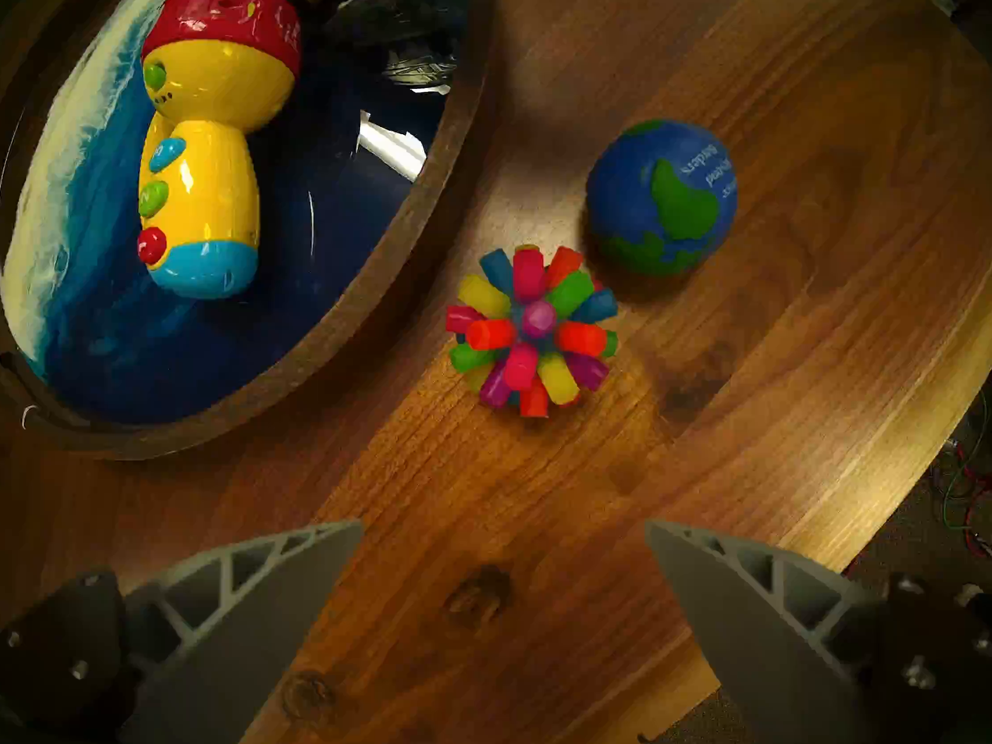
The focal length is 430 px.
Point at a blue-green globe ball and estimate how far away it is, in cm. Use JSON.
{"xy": [662, 186], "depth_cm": 15.2}
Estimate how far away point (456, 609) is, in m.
0.243
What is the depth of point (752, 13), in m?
0.194
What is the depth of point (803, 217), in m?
0.206
